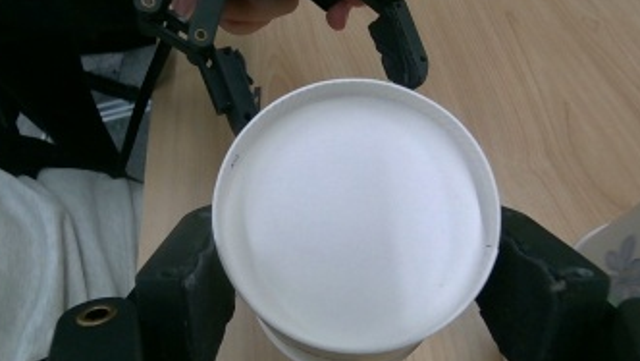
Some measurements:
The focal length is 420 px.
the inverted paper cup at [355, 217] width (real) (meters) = 0.056
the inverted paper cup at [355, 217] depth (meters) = 0.084
